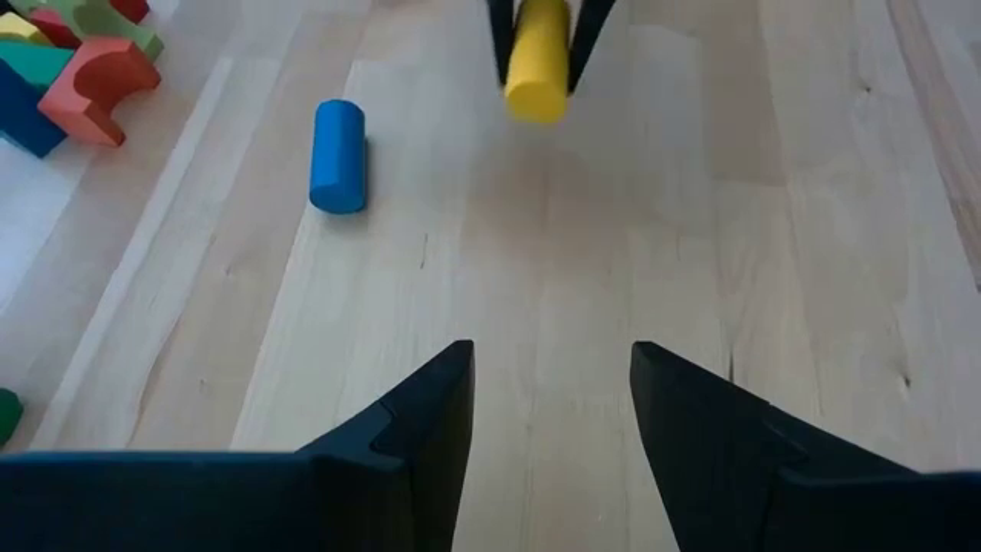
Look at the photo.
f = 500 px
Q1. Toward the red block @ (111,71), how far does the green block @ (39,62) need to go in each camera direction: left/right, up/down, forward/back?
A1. 34 mm right; 0 mm down; 11 mm forward.

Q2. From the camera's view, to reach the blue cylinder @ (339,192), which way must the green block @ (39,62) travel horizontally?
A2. Right.

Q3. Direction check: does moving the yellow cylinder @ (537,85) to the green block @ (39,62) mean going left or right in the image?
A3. Left.

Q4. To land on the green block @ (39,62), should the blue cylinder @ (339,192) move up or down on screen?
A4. Up.

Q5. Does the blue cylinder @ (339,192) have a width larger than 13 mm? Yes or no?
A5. Yes.

